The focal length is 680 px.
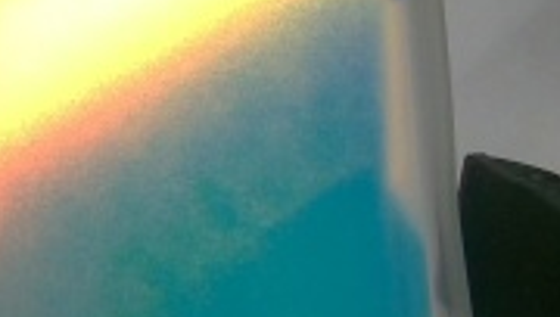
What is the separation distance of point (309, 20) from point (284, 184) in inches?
0.88

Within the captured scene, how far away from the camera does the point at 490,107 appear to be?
0.850 feet

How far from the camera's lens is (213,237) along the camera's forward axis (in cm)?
8.0

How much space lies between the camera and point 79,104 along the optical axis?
0.08 metres

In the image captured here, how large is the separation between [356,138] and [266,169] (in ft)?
0.04

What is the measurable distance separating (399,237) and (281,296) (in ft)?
0.05

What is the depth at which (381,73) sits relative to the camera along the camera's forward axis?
9.2 cm

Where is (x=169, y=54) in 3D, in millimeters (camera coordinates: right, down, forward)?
(-14, -13, 85)

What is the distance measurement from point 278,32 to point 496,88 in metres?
0.19

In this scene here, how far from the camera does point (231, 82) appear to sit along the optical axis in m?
0.09

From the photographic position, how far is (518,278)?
3.72 inches

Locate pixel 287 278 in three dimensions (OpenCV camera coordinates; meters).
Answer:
(0.001, 0.014, 0.081)

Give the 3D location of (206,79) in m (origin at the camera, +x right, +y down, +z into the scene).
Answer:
(-0.009, -0.010, 0.085)

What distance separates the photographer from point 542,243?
91 millimetres

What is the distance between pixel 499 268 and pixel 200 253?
1.65 inches

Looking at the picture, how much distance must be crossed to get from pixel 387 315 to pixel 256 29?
39 millimetres

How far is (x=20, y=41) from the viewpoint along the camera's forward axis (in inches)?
3.19

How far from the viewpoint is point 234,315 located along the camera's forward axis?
3.07 inches
